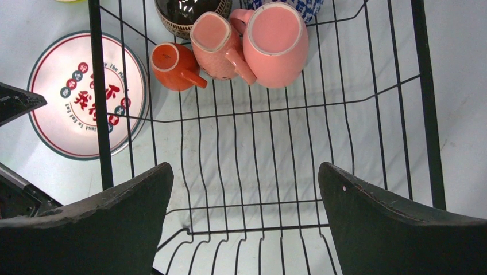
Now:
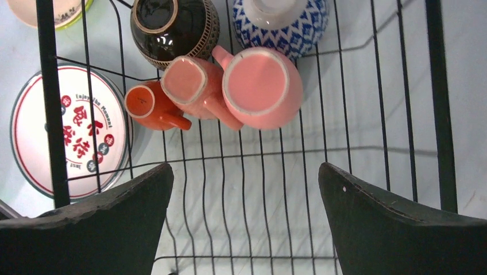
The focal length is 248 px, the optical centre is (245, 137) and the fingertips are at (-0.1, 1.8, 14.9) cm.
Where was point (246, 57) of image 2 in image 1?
[267, 8]
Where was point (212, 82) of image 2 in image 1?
[233, 36]
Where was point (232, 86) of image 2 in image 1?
[255, 33]
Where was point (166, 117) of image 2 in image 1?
[186, 73]
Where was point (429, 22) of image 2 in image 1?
out of view
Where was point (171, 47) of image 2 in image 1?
[190, 15]
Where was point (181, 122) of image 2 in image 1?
[200, 80]
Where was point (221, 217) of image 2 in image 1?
[233, 172]
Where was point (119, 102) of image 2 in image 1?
[138, 65]
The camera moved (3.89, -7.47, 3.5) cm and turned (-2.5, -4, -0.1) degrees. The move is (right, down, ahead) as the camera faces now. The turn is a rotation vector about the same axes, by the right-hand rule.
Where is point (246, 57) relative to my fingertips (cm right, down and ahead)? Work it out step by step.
In image 1: (267, 8)
Lens distortion: small
With the camera's turn undone = (267, 8) rotated by (2.5, 4, 0.1) degrees = (286, -7)
Disparity in y = -7 - 57 = -64 px
Pixels from centre = -7 - 137 = -144 px
Depth = (focal length · move down - pixels from centre · move ahead) / disparity = (248 · (-7.47) - (-144) · 3.5) / (-64) = (-1852.56 - (-504)) / (-64) = -1348.56 / (-64) = 21.1 cm
Right of the camera = (x - centre x) · depth / focal length = (246 - 245) · 21.1 / 248 = 0.1 cm
Down from the camera = (y - centre y) · depth / focal length = (57 - 137) · 21.1 / 248 = -6.8 cm
From the fingertips = (right, down, depth) - fingertips = (0.1, -6.8, 21.1) - (-0.1, 1.8, 14.9) = (0.2, -8.6, 6.2) cm
Would the fingertips close on that exact spot? no
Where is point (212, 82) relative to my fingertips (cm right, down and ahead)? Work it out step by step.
In image 1: (233, 36)
Lens distortion: small
With the camera's turn undone = (233, 36) rotated by (2.5, 4, 0.1) degrees = (250, 23)
Disparity in y = 23 - 82 = -59 px
Pixels from centre = 23 - 137 = -114 px
Depth = (focal length · move down - pixels from centre · move ahead) / disparity = (248 · (-7.47) - (-114) · 3.5) / (-59) = (-1852.56 - (-399)) / (-59) = -1453.56 / (-59) = 24.6 cm
Right of the camera = (x - centre x) · depth / focal length = (212 - 245) · 24.6 / 248 = -3.3 cm
Down from the camera = (y - centre y) · depth / focal length = (82 - 137) · 24.6 / 248 = -5.5 cm
From the fingertips = (right, down, depth) - fingertips = (-3.3, -5.5, 24.6) - (-0.1, 1.8, 14.9) = (-3.2, -7.3, 9.7) cm
Would the fingertips close on that exact spot? no
